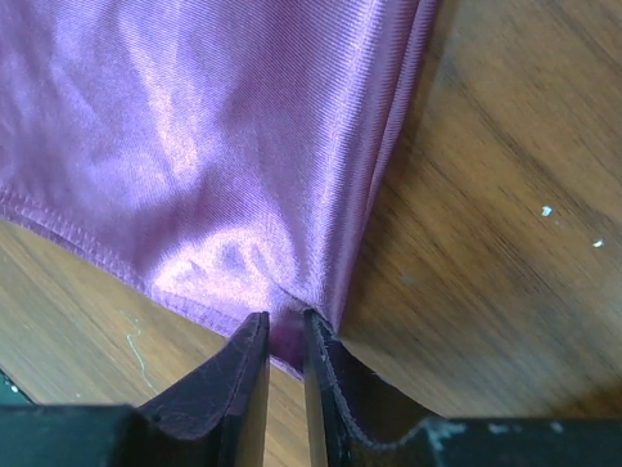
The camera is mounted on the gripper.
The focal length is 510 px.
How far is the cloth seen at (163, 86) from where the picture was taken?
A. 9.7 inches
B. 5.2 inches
B. 5.2 inches
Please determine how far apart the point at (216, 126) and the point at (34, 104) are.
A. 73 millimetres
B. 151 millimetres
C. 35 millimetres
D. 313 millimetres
A. 73 millimetres
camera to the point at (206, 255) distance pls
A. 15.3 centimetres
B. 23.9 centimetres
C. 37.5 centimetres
A. 15.3 centimetres
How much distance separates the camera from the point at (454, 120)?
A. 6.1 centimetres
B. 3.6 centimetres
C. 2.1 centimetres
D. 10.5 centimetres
D. 10.5 centimetres
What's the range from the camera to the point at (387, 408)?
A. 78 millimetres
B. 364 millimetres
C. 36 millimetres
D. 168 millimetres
A. 78 millimetres
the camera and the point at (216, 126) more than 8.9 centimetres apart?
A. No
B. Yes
B. Yes
